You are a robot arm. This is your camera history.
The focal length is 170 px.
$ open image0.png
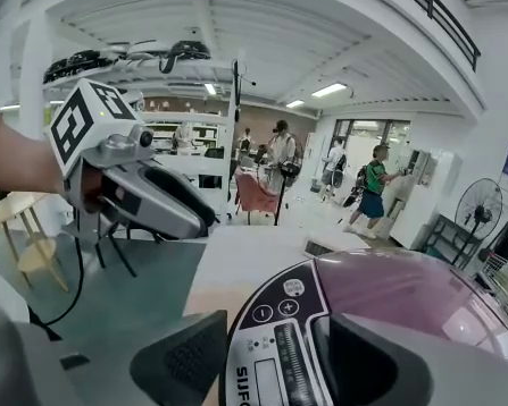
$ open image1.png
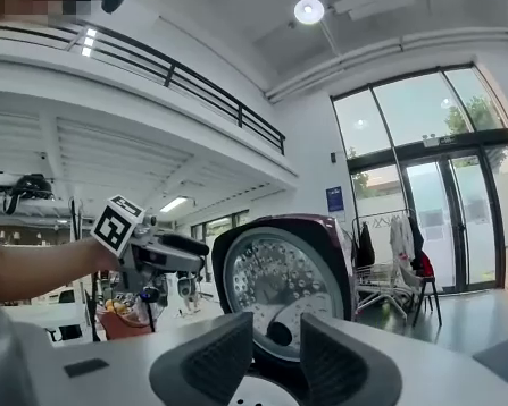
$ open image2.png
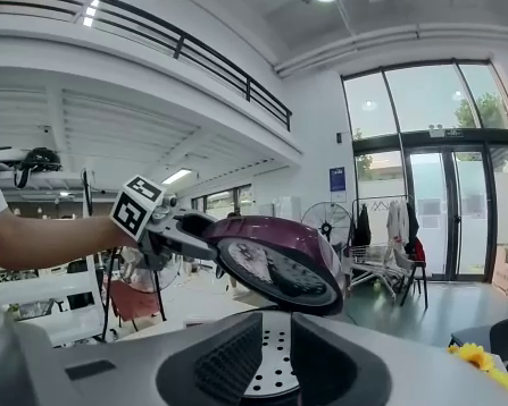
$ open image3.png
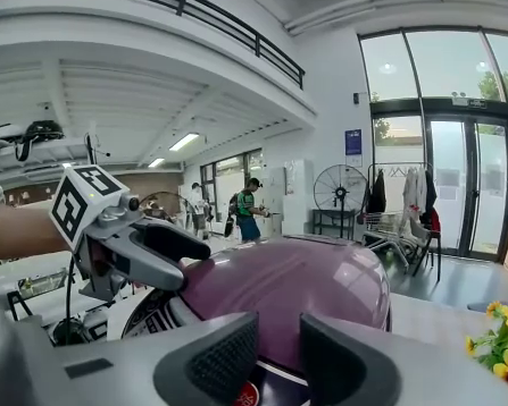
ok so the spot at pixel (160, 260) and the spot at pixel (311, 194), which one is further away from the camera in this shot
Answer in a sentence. The spot at pixel (311, 194), it's more distant.
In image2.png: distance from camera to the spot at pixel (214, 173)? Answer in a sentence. The spot at pixel (214, 173) sits about 5.0 metres away.
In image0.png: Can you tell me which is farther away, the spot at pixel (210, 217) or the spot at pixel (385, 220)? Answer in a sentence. I think the spot at pixel (385, 220).
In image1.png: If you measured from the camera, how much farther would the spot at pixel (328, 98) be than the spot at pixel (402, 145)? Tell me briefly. Around 1.0 metres, I think.
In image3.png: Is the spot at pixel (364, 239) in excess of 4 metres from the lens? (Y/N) N.
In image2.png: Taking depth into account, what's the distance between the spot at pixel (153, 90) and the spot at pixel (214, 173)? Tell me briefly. About 3.6 metres apart.
